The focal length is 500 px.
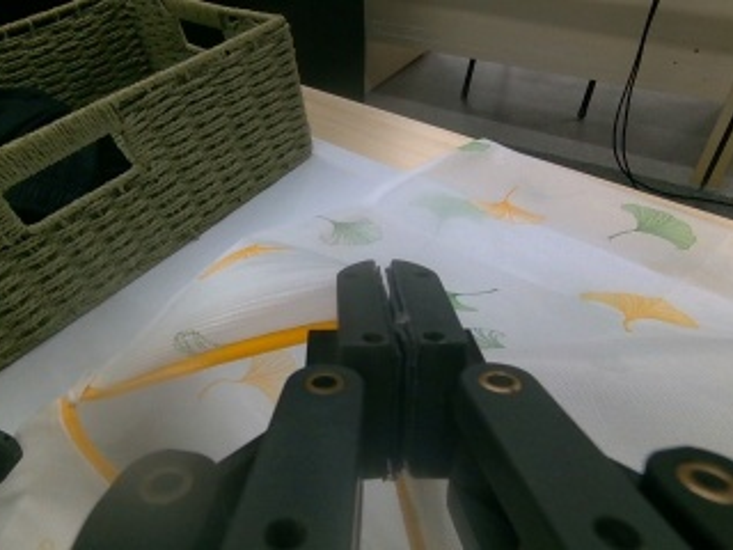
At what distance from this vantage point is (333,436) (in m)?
0.062

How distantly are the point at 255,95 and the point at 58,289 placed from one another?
19.7 cm

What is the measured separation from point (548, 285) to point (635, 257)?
0.063 meters

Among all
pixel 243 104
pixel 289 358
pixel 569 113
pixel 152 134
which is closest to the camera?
pixel 289 358

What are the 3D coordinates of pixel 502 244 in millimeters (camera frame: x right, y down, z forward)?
(93, -21, 345)

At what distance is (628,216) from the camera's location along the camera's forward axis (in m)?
0.358

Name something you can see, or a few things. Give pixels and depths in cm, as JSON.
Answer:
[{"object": "basket wall", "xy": [140, 127], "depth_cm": 31.7}]

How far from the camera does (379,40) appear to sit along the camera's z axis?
5.038 ft

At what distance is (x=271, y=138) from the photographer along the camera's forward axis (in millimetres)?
402

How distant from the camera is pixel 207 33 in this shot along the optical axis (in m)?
0.449

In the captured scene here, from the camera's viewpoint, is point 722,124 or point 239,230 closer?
point 239,230

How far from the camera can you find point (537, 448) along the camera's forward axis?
6.0cm

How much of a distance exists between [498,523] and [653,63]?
1.467 meters

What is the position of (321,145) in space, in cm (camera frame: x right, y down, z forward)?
(-4.2, -12.0, 45.8)

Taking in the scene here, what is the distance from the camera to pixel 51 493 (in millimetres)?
244

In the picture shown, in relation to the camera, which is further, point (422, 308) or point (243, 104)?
point (243, 104)

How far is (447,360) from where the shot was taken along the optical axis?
0.268 ft

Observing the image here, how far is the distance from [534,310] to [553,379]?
0.048 m
